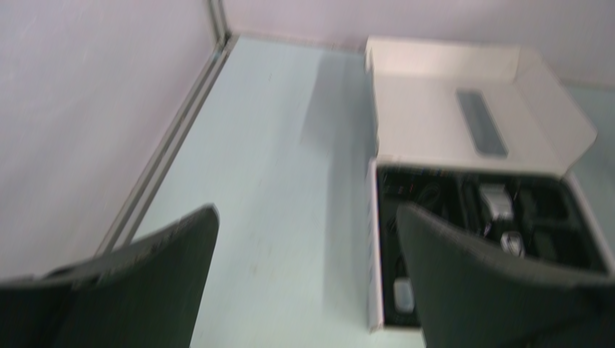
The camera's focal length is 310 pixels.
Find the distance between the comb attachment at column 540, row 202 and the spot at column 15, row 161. 61 centimetres
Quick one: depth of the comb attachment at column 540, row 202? 40 centimetres
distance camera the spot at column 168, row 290 10 centimetres
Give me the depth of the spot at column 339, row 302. 38 centimetres
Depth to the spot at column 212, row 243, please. 14 centimetres
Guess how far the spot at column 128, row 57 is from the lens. 44 centimetres
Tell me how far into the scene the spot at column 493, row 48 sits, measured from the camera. 53 centimetres
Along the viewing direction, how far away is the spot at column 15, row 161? 31 centimetres
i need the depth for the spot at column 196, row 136 51 centimetres
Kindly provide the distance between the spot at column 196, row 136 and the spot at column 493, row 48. 52 centimetres
